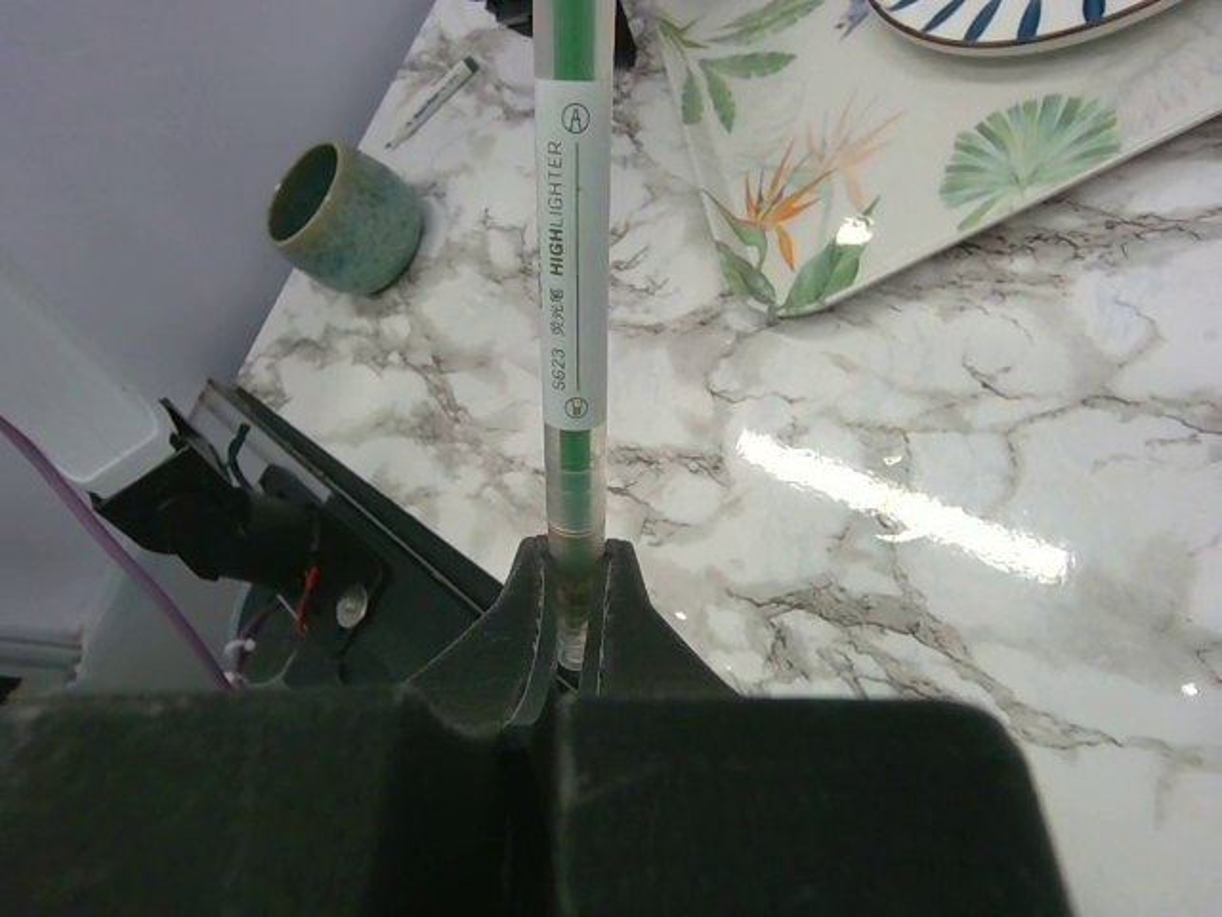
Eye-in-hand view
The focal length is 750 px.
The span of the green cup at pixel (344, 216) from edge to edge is 122 mm.
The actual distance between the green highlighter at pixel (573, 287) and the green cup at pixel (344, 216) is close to 499 mm.
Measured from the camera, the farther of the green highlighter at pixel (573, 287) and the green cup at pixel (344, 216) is the green cup.
